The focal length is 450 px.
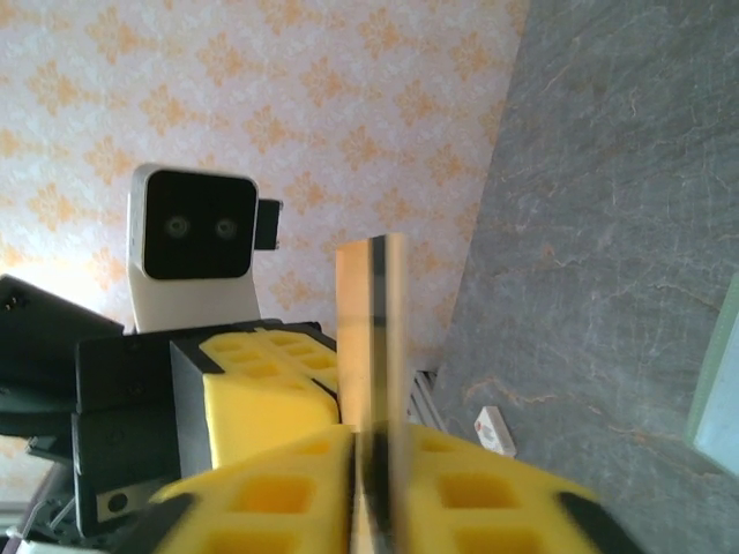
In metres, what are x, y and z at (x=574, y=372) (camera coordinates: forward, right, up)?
(0.363, 0.162, -0.080)

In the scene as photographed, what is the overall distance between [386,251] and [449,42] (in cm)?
58.0

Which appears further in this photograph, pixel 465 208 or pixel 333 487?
pixel 465 208

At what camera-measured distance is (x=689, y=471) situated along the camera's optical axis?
0.256 metres

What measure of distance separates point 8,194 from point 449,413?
0.606 meters

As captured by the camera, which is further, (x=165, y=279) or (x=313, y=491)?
(x=165, y=279)

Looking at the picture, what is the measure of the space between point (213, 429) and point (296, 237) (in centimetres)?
50.2

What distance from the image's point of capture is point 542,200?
441 millimetres

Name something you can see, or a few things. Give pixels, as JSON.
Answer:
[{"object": "card", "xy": [367, 324]}]

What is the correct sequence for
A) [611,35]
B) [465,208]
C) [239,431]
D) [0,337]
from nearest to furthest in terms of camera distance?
1. [239,431]
2. [0,337]
3. [611,35]
4. [465,208]

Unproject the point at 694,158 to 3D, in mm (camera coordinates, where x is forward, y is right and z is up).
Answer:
(279, 200, 72)

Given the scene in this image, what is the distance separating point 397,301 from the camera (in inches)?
2.75

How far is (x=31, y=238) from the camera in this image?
0.552 metres

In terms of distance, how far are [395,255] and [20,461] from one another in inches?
26.94

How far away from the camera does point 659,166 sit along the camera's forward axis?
1.001 feet

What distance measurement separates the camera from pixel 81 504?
146 mm

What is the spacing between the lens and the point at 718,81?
0.887 ft

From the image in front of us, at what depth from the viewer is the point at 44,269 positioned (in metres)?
0.566
